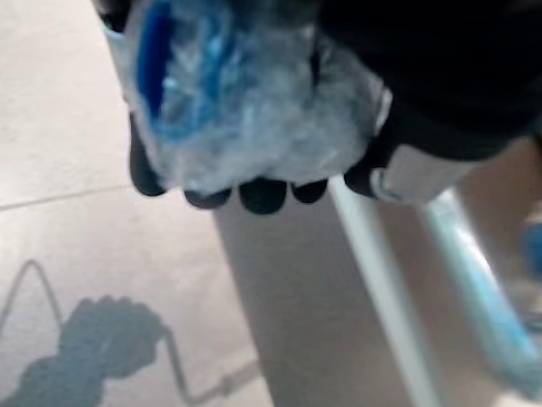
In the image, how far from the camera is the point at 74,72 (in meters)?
0.521

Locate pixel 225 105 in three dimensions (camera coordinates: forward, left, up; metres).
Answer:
(0.071, 0.009, 0.020)

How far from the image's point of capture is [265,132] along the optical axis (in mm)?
77

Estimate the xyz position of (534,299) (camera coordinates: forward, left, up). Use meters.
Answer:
(0.184, -0.132, -0.049)

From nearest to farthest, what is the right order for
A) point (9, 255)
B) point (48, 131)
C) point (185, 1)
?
point (185, 1) → point (9, 255) → point (48, 131)

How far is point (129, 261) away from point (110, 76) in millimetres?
297

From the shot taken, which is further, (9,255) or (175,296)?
(175,296)

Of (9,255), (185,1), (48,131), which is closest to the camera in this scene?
(185,1)

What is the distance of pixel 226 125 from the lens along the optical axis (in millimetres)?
72

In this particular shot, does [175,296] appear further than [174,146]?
Yes

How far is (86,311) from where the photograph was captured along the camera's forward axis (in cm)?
41.8

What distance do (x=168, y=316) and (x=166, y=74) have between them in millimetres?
453

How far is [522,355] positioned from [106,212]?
0.464 meters

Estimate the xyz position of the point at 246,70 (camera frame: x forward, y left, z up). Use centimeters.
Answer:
(7.1, 0.5, 2.7)

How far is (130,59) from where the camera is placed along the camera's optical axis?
2.75 inches

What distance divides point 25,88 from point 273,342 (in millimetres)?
515

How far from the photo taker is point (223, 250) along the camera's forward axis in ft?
1.782

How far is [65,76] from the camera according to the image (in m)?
0.513

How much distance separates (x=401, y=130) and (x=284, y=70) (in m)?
0.033

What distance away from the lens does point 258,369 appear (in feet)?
1.672

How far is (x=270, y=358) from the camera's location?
526mm

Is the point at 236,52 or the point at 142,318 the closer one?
the point at 236,52

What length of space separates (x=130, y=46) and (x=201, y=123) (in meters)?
0.020
